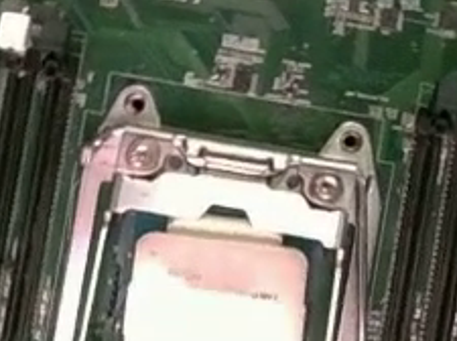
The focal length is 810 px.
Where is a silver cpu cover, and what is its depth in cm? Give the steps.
Location: (218, 258)
Opposite edges: (64, 281), (360, 322)
Span in the image = √((360 - 64)² + (322 - 281)²) = 299 px
True span ≈ 7.5 cm
Distance = focal length · true span / span in the image = 810 · 7.5 / 299 = 20.3 cm
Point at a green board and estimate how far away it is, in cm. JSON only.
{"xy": [273, 21], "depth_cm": 20.8}
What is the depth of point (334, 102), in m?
0.21
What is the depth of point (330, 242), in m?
0.20
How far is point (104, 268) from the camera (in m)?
0.20
